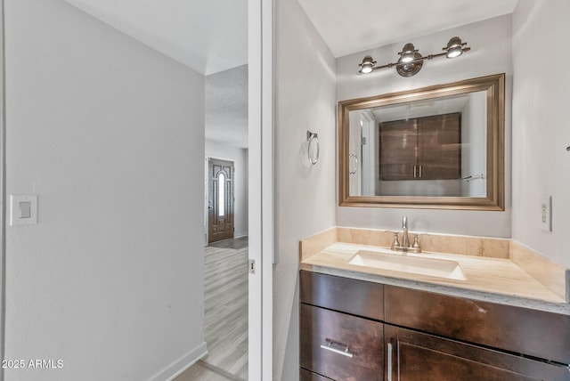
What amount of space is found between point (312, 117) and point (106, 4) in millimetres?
1250

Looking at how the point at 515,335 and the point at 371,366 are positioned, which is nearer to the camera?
the point at 515,335

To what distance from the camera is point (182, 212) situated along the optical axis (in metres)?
1.90

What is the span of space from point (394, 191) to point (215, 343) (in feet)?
6.23

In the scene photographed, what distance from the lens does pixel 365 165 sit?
1768 millimetres

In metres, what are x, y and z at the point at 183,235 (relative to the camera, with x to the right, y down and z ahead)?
(-0.77, 0.34, 1.91)

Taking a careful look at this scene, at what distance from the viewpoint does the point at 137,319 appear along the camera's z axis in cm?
159

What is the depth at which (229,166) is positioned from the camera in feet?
21.1

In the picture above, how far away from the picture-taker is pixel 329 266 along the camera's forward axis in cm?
123

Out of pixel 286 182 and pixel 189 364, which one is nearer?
pixel 286 182

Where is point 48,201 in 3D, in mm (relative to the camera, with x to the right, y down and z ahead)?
(-1149, 54, 1220)

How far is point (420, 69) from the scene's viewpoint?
5.21 feet

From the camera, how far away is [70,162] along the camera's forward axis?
1.30 metres

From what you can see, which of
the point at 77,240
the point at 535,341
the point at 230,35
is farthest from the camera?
the point at 230,35

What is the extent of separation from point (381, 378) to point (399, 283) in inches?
16.9

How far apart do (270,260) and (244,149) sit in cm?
606

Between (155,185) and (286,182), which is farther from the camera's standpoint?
(155,185)

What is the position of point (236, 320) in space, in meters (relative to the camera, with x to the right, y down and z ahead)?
(-0.47, 1.27, 2.45)

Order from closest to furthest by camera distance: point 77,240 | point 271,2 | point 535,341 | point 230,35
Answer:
1. point 535,341
2. point 271,2
3. point 77,240
4. point 230,35

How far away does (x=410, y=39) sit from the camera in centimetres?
162

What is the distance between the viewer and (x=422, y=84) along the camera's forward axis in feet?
5.21

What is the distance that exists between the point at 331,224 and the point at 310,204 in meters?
0.40

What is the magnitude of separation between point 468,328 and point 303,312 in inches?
27.6
